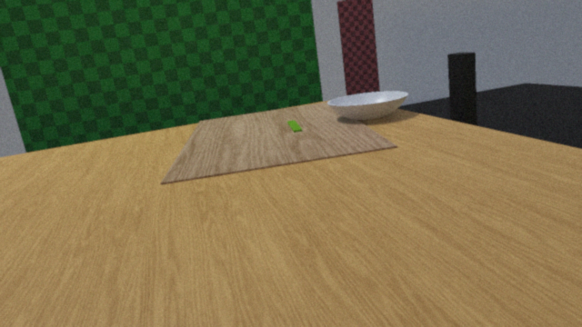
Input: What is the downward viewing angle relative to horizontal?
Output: 15 deg
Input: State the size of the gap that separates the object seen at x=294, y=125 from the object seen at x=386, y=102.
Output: 6.5 centimeters
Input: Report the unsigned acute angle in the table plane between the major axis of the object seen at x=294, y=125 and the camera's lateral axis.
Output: 83 deg
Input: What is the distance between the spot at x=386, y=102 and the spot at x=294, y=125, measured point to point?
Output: 17.2 centimeters
